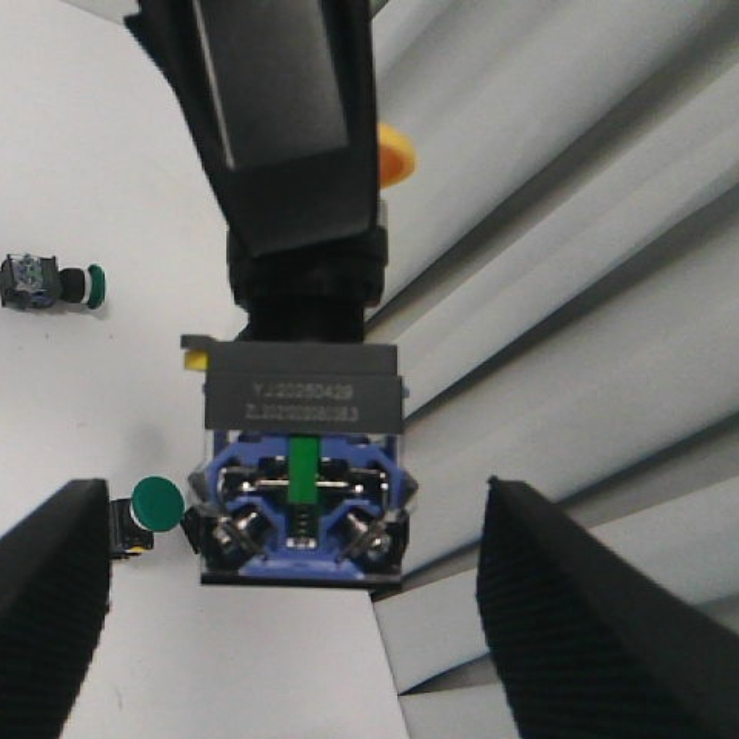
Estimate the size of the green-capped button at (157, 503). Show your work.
True span ≈ 3.7 cm
Edge pixels: (157, 476), (157, 530)
Span in the image = 530 − 476 = 54 px
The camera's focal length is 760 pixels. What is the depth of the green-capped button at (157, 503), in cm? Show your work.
Depth = focal length × true span ÷ span in the image = 760 × 3.7 ÷ 54 = 52.1 cm
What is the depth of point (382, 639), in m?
0.691
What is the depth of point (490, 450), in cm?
59.0
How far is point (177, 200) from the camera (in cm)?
80.4
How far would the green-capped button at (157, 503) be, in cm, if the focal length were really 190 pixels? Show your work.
Depth = focal length × true span ÷ span in the image = 190 × 3.7 ÷ 54 = 13.0 cm
